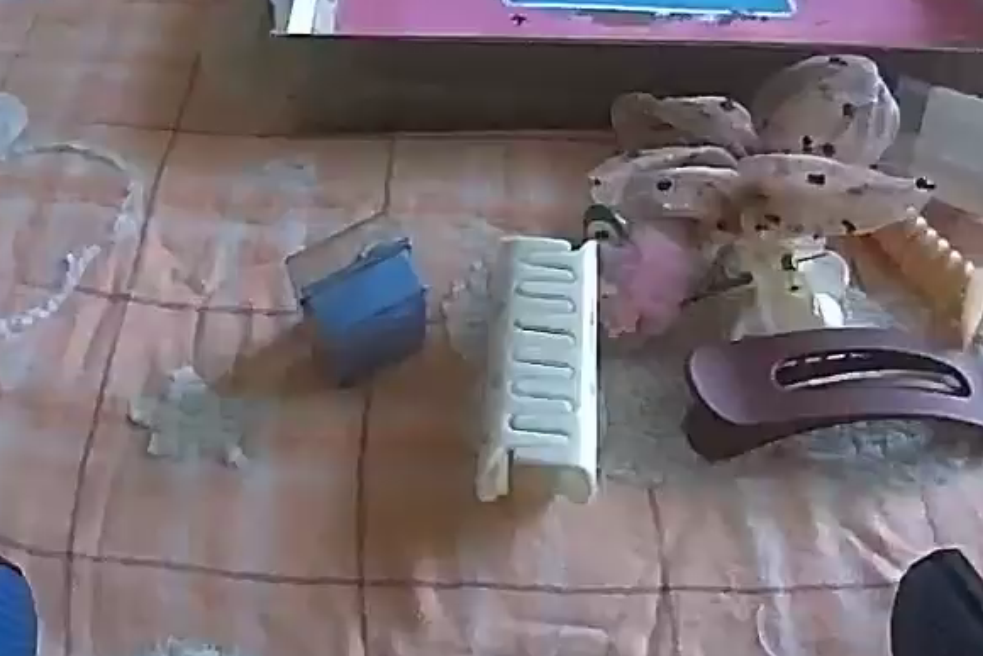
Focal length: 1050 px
Input: If the cream comb-like clip @ [541, 368] tows the spotted fabric bow behind it, which way is the pair heading in the image, right or left?
Output: Left
Input: Suppose the planner flips the frame vertically. Which side, left or right, holds the shallow cardboard box @ [682, 82]?
Output: Right
Input: To set a cup at the far left of the pair in the image, next to which object should it go, the maroon hair clip @ [851, 397] or the cream comb-like clip @ [541, 368]?
Output: The cream comb-like clip
Input: If a marble started at the spotted fabric bow and rolled straight toward the right edge of the photo, would it cross the photo's centre line?
Output: No
Input: Viewed in portrait after a clockwise quarter-turn, does the shallow cardboard box @ [682, 82] lie toward the top or bottom?
Output: Bottom
Input: To approach the maroon hair clip @ [851, 397], should a gripper at the image's centre head right or left in the picture?
Output: Right
